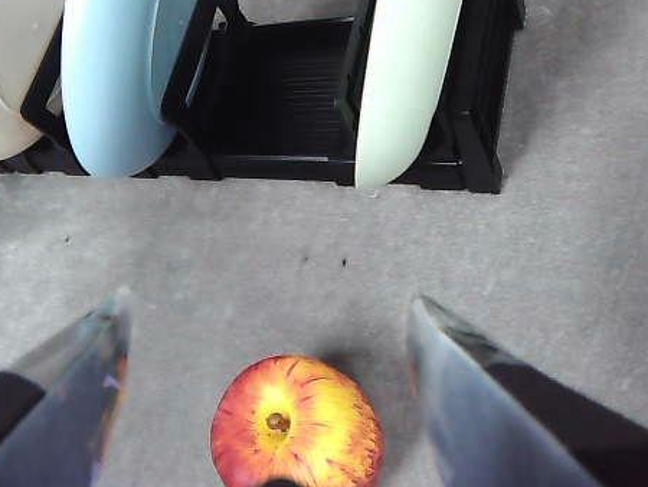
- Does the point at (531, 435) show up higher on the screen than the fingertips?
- No.
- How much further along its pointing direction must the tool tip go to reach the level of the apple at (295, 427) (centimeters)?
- To be level with the apple at (295, 427), the gripper must still advance 10.0 cm.
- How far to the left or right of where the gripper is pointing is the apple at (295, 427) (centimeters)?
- The TCP must translate sideways to align with the apple at (295, 427), by 1.1 cm to the right.
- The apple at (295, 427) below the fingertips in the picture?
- Yes.
